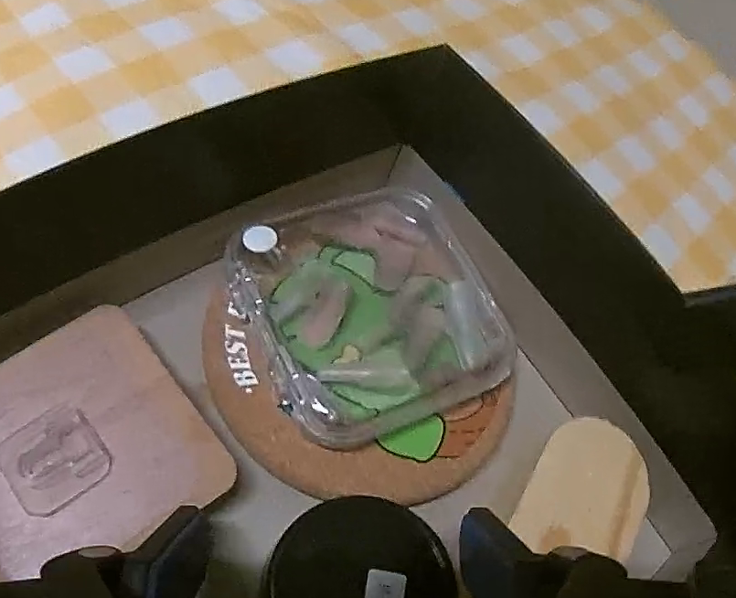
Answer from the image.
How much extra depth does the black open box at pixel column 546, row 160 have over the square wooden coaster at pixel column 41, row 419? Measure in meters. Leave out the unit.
0.031
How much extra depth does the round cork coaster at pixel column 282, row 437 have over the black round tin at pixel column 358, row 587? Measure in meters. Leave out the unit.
0.025
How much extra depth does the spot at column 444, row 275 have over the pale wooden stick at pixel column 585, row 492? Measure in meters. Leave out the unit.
0.035
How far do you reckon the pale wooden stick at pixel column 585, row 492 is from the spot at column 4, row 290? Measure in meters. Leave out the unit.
0.167
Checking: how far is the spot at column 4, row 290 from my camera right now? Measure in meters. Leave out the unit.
0.157
